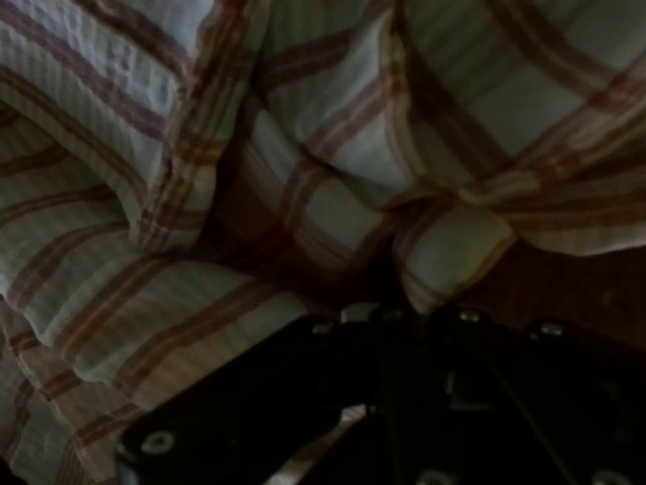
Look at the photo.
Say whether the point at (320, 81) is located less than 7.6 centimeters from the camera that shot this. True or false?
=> False.
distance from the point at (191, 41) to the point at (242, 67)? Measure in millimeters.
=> 15 millimeters.
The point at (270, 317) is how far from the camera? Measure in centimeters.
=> 15.8 centimeters.
